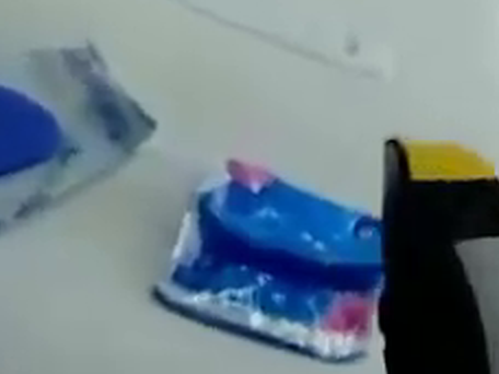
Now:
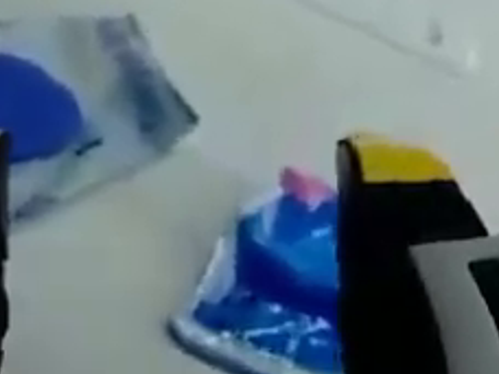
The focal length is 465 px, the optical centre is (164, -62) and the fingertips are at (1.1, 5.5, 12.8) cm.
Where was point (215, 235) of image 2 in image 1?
[181, 213]
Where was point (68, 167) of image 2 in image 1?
[56, 173]
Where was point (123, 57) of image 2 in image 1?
[89, 81]
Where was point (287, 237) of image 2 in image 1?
[240, 211]
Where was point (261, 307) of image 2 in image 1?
[227, 268]
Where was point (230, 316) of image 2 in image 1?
[203, 277]
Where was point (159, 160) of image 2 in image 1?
[127, 161]
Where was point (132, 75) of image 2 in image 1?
[98, 94]
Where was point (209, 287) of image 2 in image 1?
[181, 255]
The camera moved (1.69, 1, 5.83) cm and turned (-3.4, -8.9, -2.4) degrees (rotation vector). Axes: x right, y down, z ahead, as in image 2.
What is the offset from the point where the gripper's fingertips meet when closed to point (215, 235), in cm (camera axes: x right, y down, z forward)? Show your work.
Same point in image 1: (181, 213)
Lens distortion: large, but it mostly cancels out here
Without the rotation = (181, 213) rotated by (3.4, 8.9, 2.4) degrees = (242, 183)
Disparity in y = 183 − 235 = -52 px
Pixels from centre = 183 − (-62) = 245 px
Depth = (focal length × move down − pixels from centre × move ahead) ÷ disparity = (465 × 1 − 245 × 5.83) ÷ (-52) = (465 − 1428.35) ÷ (-52) = -963.35 ÷ (-52) = 18.5 cm
Right of the camera ≈ 2.4 cm
Down from the camera ≈ 13.9 cm
Offset = (right, down, depth) − fingertips = (2.4, 13.9, 18.5) − (1.1, 5.5, 12.8) = (1.3, 8.4, 5.7) cm
Between the fingers? no
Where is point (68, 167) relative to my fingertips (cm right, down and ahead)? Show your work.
Same point in image 1: (56, 173)
Lens distortion: too large to triangulate
Depth by eye ≈ 20.8 cm
Right of the camera ≈ -4.8 cm
Down from the camera ≈ 11.4 cm
Offset = (right, down, depth) − fingertips = (-4.8, 11.4, 20.8) − (1.1, 5.5, 12.8) = (-5.9, 5.9, 8.0) cm
Between the fingers? no
